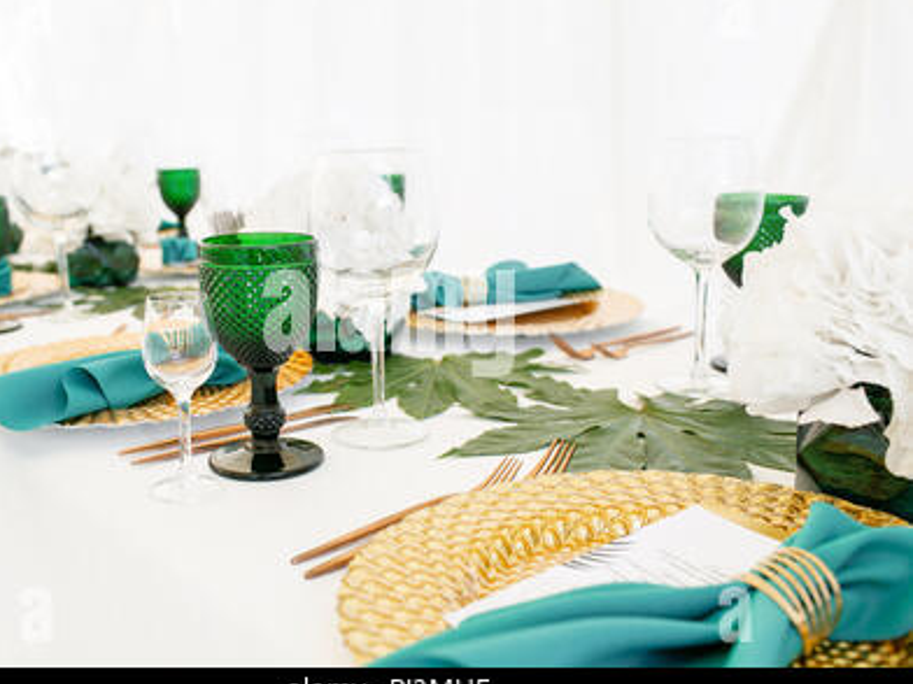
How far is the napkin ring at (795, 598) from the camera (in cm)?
47.7
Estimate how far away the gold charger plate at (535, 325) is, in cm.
125.2
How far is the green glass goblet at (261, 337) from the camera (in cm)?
79.7
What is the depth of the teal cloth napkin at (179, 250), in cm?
185.8
